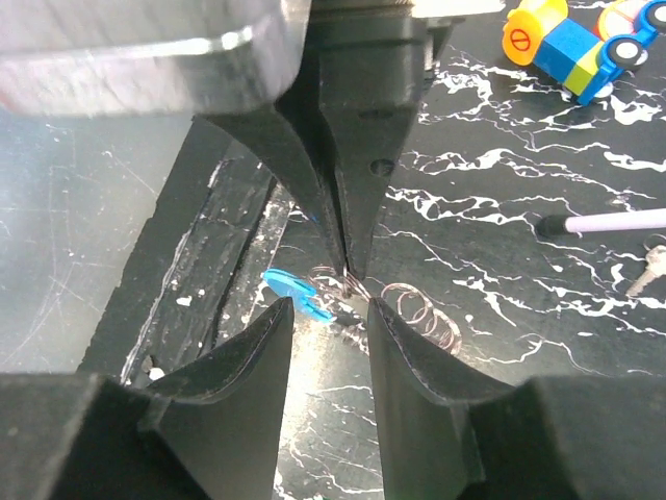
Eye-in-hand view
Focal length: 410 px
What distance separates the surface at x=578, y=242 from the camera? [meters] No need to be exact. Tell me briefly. 0.37 meters, roughly.
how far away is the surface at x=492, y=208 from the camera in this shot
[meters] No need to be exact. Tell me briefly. The depth is 0.39 meters.
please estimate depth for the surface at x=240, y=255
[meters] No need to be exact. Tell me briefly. The surface at x=240, y=255 sits about 0.42 meters away.
